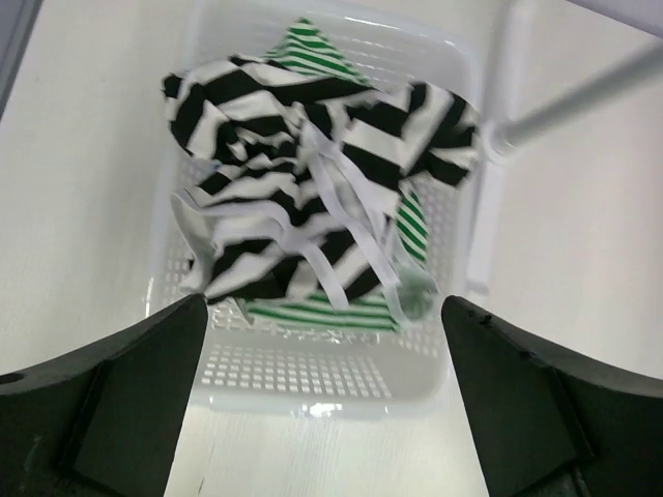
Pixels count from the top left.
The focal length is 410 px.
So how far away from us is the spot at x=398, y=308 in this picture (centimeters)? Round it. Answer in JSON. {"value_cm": 35}
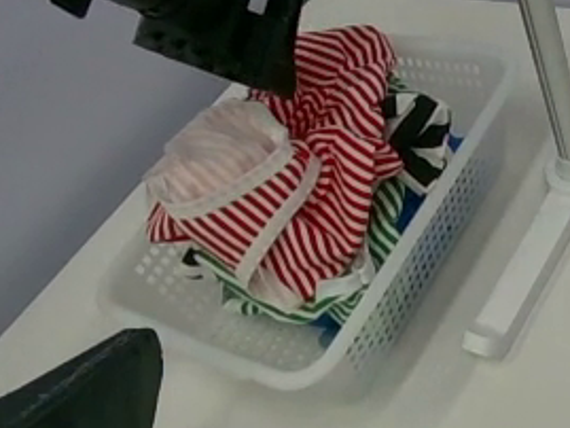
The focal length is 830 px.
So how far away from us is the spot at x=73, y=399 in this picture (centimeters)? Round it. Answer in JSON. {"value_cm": 11}
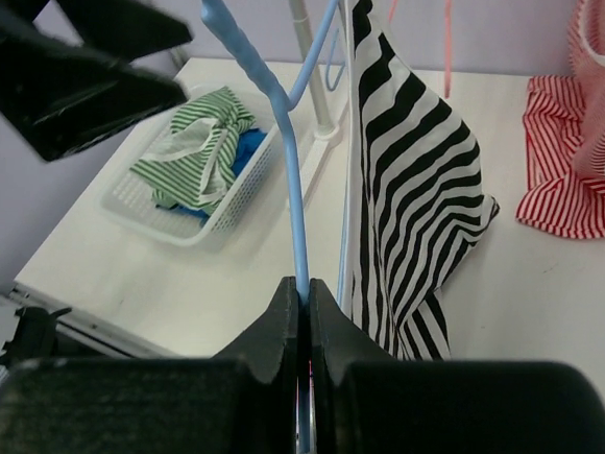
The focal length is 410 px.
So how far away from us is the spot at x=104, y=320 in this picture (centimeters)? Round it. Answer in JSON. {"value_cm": 72}
